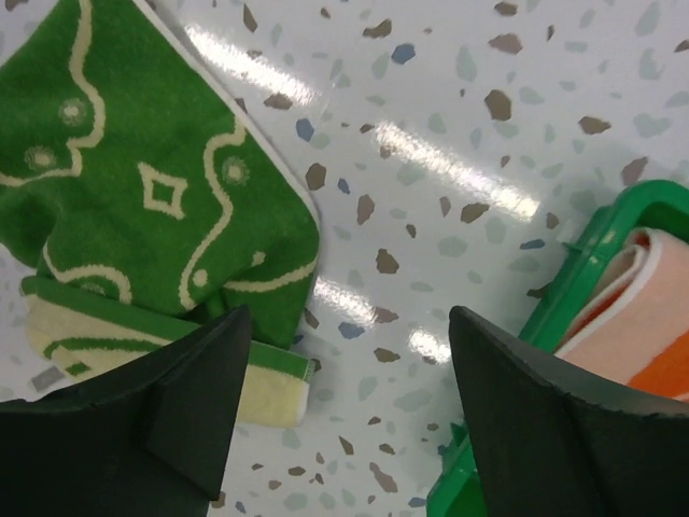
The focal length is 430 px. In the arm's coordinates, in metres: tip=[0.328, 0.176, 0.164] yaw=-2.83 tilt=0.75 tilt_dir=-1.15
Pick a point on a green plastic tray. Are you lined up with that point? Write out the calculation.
Green plastic tray: pixel (657, 204)
Spot straight below the gripper: (373, 262)
Error right in the picture ≈ 0.151 m
Error up in the picture ≈ 0.041 m
Picture right, in the arm's axes = (cos(yaw), sin(yaw)) = (cos(-2.83), sin(-2.83)) = (-0.952, -0.307)
Picture up, in the arm's axes = (-sin(yaw), cos(yaw)) = (0.307, -0.952)
Move = error right * picture right + error up * picture up = 0.151 * (-0.952, -0.307) + 0.041 * (0.307, -0.952) = (-0.131, -0.085) m
Target = tip + move = (0.328, 0.176) + (-0.131, -0.085) = (0.197, 0.091) m
Length of the move = sqrt((-0.131)^2 + (-0.085)^2) = 0.156 m
Lined up (within 0.02 m)? 0.156 >= 0.02, so no
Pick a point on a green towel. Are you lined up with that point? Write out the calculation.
Green towel: pixel (146, 207)
Spot straight below the gripper: (373, 262)
Error right in the picture ≈ -0.166 m
Error up in the picture ≈ 0.039 m
Picture right, in the arm's axes = (cos(yaw), sin(yaw)) = (cos(-2.83), sin(-2.83)) = (-0.952, -0.307)
Picture up, in the arm's axes = (-sin(yaw), cos(yaw)) = (0.307, -0.952)
Move = error right * picture right + error up * picture up = -0.166 * (-0.952, -0.307) + 0.039 * (0.307, -0.952) = (0.170, 0.014) m
Target = tip + move = (0.328, 0.176) + (0.170, 0.014) = (0.498, 0.190) m
Length of the move = sqrt(0.170^2 + 0.014^2) = 0.171 m
Lined up (within 0.02 m)? 0.171 >= 0.02, so no
